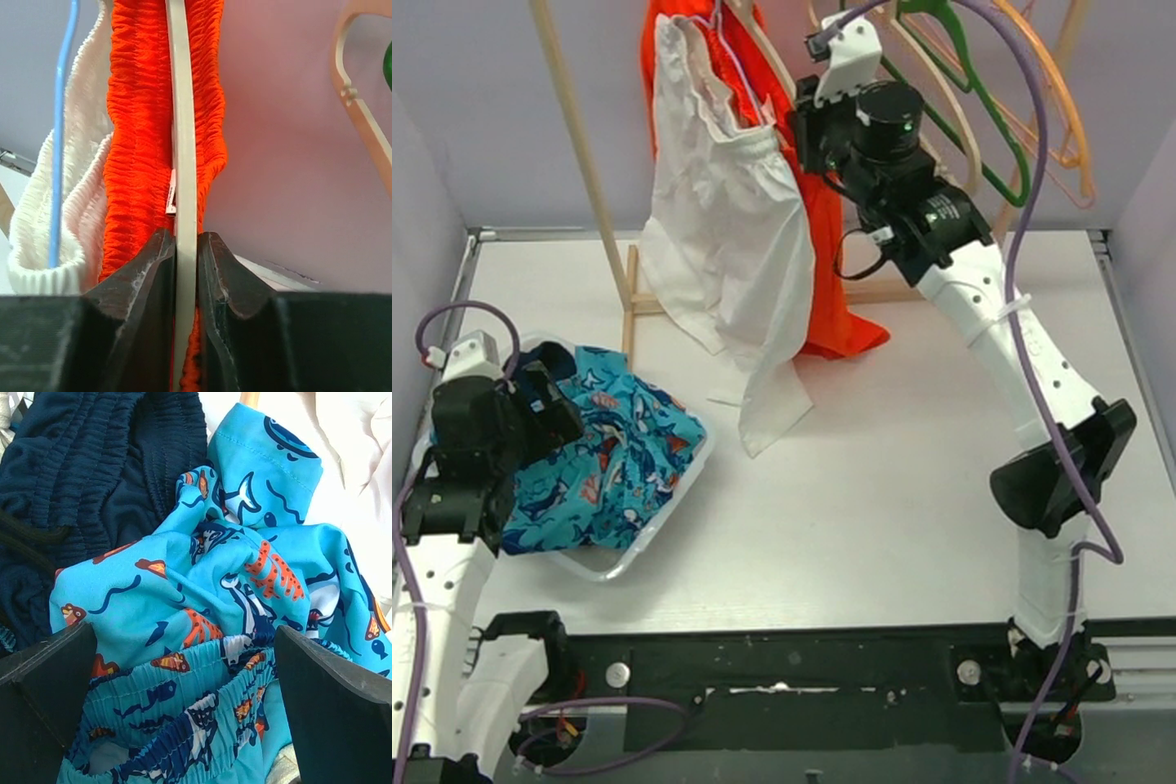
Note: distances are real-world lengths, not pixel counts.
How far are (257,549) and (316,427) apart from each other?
25.1 cm

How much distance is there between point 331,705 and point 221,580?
4.76 inches

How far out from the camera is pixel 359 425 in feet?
1.211

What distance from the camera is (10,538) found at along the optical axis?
15.7cm

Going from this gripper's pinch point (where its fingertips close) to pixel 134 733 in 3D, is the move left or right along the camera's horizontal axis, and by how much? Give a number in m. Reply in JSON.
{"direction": "left", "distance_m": 0.023}

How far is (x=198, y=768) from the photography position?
146 mm

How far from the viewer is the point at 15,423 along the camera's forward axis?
199mm

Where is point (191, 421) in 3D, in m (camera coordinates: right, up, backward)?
(-0.003, 0.108, -0.231)

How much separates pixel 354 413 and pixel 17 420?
12.57 inches

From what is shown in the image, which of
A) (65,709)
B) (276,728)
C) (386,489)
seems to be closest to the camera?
(65,709)

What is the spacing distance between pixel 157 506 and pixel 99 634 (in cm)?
7.9

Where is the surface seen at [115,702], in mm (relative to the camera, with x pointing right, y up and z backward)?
(-35, -50, -153)

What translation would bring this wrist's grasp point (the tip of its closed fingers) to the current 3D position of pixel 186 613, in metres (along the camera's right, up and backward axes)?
(0.001, 0.006, -0.019)

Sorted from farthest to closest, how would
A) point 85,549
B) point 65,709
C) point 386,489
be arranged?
point 386,489 > point 85,549 > point 65,709

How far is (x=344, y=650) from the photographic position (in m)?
0.229

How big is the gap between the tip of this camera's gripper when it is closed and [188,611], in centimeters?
2.2

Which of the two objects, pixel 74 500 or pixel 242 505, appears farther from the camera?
pixel 242 505

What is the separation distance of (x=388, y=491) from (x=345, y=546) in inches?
6.11

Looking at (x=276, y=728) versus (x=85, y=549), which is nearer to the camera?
(x=85, y=549)

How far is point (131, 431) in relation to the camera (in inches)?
8.17

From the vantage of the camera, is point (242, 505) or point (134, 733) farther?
point (242, 505)

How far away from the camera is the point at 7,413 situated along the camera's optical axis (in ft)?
0.636

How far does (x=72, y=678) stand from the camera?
0.406ft

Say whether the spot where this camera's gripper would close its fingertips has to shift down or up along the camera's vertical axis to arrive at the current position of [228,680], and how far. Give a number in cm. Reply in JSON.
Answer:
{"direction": "down", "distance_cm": 2.6}

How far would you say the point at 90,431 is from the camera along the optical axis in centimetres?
19.2

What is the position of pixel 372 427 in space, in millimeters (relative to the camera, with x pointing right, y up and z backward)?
(185, 168, -370)

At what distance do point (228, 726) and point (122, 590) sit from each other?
0.075 metres
